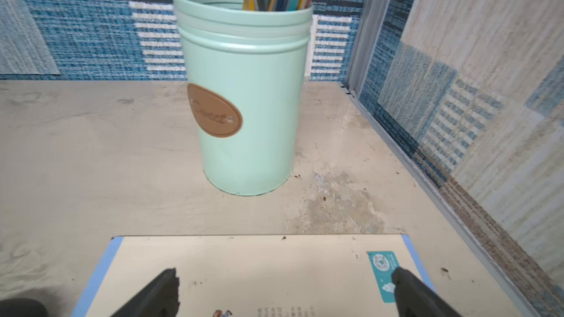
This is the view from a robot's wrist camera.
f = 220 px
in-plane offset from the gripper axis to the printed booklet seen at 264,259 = left 1.9 cm, then down 6.5 cm
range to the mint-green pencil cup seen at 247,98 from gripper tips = 12.1 cm
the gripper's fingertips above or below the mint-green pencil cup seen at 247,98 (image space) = below
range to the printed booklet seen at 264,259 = 18.5 cm
